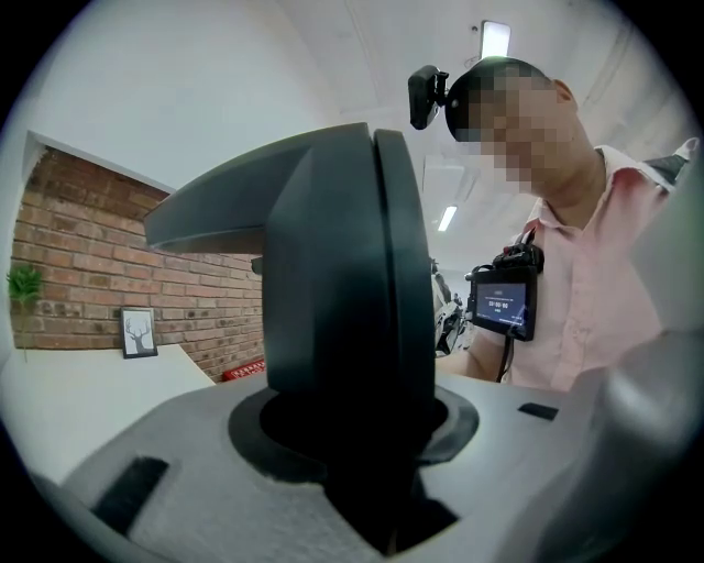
### What's the camera depth reading for the spot at pixel (x=451, y=238)? Measure in feet.
The depth at the spot at pixel (x=451, y=238) is 11.2 feet.

### Give me the range from the camera to the spot at pixel (x=443, y=164). Measure in feet.
The spot at pixel (x=443, y=164) lies at roughly 5.6 feet from the camera.

### Quick one: depth of the spot at pixel (x=206, y=265)? Measure in feet.
Looking through the camera, the spot at pixel (x=206, y=265) is about 2.3 feet away.

### Depth reading at the spot at pixel (x=409, y=144)? Measure in feet.
The distance from the camera to the spot at pixel (x=409, y=144) is 5.8 feet.

